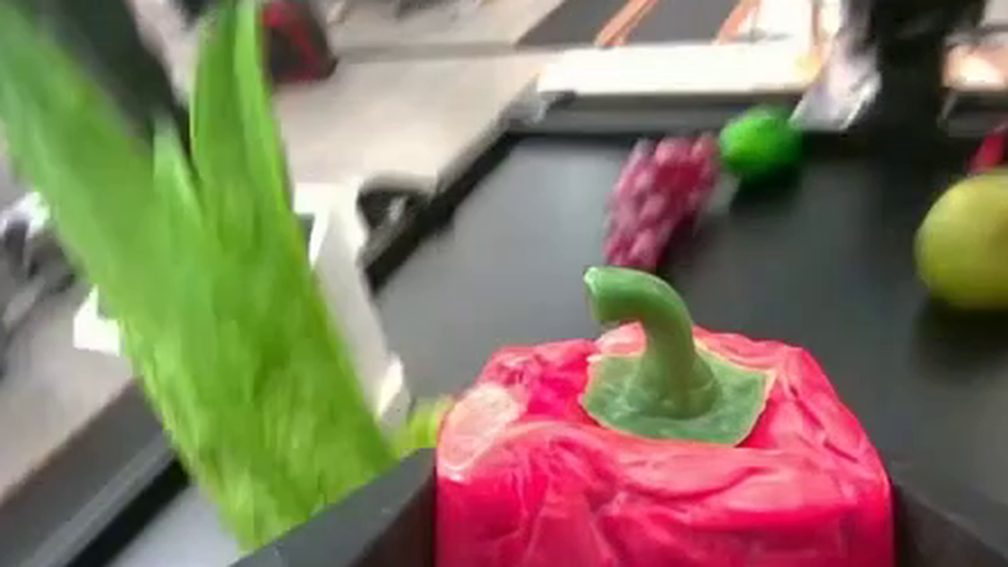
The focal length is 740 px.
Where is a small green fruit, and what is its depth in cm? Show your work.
Position in the image: (1002, 232)
Opposite edges: (1000, 170), (1000, 307)
Span in pixels = 307 − 170 = 137 px
True span ≈ 7.3 cm
Distance = focal length × true span / span in pixels = 740 × 7.3 / 137 = 39.4 cm
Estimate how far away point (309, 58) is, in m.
3.474
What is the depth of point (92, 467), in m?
1.876
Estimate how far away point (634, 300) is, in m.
0.099
